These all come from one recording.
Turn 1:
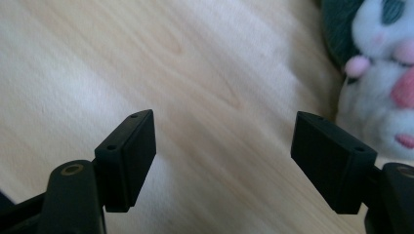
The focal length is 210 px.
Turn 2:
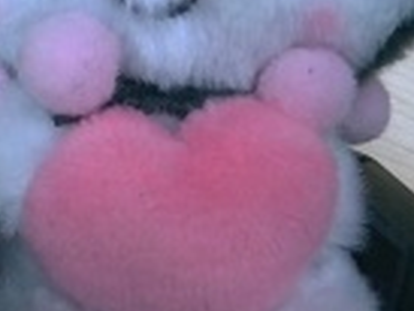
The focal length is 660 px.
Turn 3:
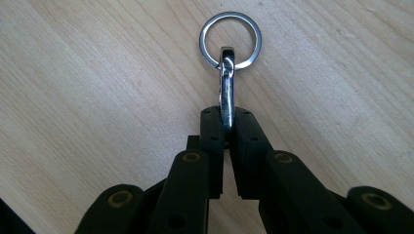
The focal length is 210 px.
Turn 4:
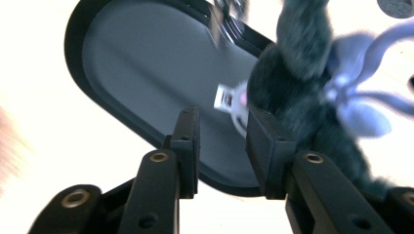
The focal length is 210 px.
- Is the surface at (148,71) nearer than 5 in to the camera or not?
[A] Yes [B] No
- [B] No
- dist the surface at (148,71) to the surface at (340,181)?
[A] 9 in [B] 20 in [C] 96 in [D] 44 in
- [A] 9 in
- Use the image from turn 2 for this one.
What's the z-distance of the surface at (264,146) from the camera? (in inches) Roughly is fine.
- 3 in
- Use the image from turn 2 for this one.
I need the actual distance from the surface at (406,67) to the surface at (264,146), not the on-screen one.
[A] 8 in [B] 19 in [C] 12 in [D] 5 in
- [A] 8 in
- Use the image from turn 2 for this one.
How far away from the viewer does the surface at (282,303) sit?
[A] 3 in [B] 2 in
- [A] 3 in
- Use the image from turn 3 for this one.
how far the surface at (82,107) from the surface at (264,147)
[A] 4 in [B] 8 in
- [A] 4 in
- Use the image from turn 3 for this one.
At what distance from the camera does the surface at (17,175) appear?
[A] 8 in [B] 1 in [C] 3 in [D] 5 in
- [D] 5 in
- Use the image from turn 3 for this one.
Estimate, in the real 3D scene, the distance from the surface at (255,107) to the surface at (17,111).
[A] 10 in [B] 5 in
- [B] 5 in
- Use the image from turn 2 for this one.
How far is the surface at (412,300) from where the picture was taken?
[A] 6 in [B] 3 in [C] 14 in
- [B] 3 in
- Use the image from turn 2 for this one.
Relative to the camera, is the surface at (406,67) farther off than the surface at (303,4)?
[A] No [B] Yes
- [B] Yes
